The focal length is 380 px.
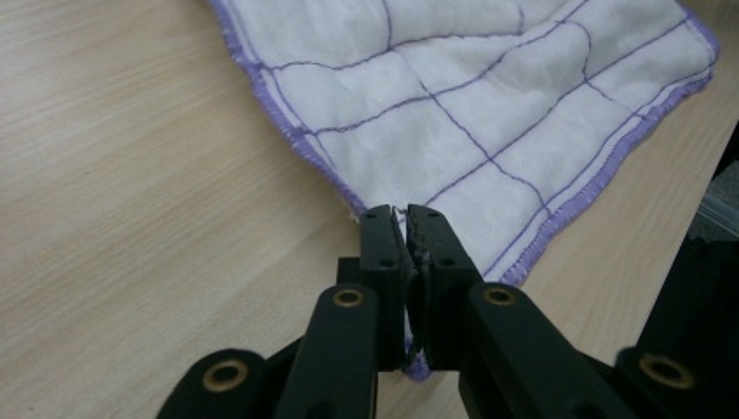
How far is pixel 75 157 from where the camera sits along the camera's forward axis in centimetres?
14.1

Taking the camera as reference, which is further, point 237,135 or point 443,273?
point 237,135

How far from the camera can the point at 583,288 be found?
143 mm

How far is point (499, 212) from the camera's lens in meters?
0.15

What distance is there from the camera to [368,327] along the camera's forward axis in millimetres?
62

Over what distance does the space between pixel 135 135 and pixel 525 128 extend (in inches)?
6.78

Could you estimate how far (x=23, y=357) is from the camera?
10.3 cm

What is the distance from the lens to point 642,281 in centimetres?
14.9

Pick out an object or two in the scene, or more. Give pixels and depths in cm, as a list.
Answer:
- cloth (454,112): 17.8 cm

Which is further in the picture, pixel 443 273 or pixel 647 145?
pixel 647 145

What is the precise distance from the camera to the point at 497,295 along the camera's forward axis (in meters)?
0.07

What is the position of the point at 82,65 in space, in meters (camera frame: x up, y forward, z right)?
(0.065, 0.168, -0.128)

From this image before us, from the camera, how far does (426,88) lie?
183 mm

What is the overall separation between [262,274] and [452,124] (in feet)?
0.35

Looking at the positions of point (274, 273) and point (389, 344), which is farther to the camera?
point (274, 273)

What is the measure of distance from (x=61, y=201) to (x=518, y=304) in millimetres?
149

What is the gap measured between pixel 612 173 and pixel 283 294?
0.532 feet

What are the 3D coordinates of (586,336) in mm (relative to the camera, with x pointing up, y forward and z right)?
(-44, 132, 76)
